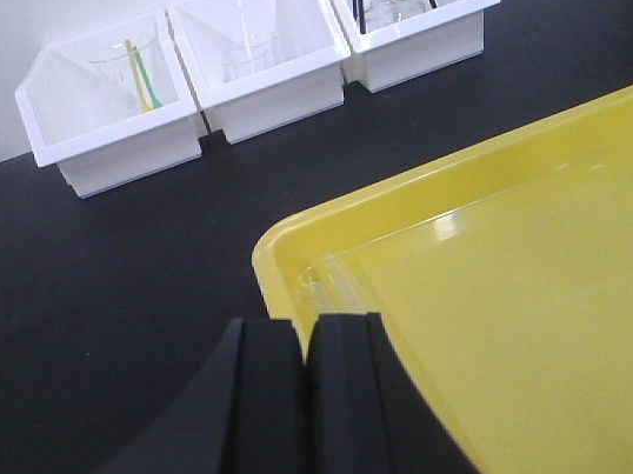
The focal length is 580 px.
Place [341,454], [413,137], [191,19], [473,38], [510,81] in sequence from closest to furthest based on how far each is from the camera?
[341,454], [413,137], [510,81], [473,38], [191,19]

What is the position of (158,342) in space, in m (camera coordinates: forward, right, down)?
(0.376, -0.102, 0.068)

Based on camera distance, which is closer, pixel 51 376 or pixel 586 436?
pixel 586 436

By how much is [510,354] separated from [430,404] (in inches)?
1.93

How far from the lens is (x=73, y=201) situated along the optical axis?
58.3 cm

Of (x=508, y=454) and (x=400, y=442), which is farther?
(x=508, y=454)

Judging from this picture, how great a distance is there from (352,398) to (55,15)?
2.369 ft

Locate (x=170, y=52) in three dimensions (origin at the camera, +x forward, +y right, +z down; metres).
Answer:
(0.549, -0.141, -0.178)

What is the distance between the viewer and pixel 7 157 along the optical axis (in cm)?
74.0

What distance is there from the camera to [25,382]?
37.8 cm

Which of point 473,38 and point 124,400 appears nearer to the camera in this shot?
point 124,400

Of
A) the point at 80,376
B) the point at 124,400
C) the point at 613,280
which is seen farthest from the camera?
the point at 80,376

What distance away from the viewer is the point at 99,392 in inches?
13.91

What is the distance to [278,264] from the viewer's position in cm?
36.2

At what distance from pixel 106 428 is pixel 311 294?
0.140 meters

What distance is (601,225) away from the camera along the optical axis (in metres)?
0.356

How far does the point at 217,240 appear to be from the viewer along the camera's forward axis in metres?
0.456

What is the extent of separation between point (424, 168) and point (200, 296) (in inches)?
7.00

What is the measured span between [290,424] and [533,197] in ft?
1.133

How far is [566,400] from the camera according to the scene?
27.2cm

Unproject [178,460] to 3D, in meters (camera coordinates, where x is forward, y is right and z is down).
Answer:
(0.072, -0.017, 0.027)

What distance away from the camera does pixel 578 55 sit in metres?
0.555

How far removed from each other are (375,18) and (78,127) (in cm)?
35.1
